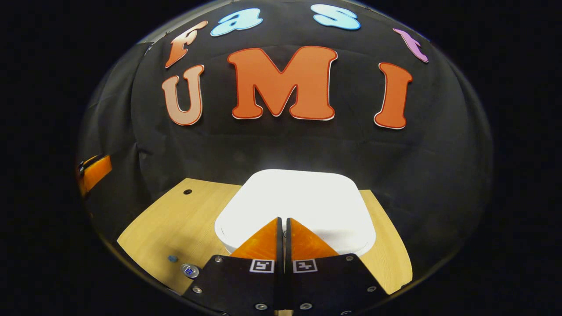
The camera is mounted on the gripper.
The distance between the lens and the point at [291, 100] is 39.4 centimeters.
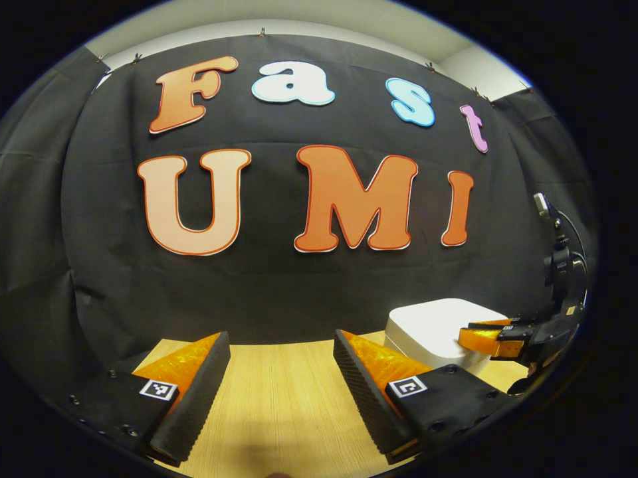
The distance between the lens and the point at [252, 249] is 51.0 centimeters.
